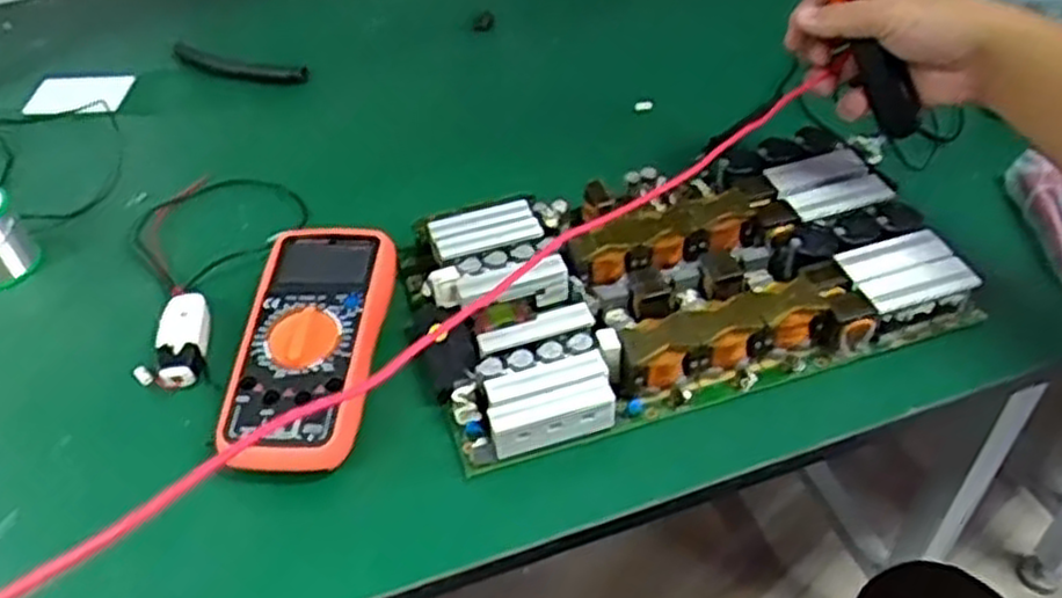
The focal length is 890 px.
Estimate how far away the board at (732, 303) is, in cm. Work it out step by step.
Edges: (429, 389), (946, 239)
True size: about 35.5 cm
Apparent size = sqrt((946 - 429)^2 + (389 - 239)^2) = 538 px
Distance = focal length * true size / apparent size = 890 * 35.5 / 538 = 58.7 cm
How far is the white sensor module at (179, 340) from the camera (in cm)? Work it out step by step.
Edges: (190, 292), (176, 387)
True size: about 6.3 cm
Apparent size = sqrt((190 - 176)^2 + (387 - 292)^2) = 96 px
Distance = focal length * true size / apparent size = 890 * 6.3 / 96 = 58.4 cm
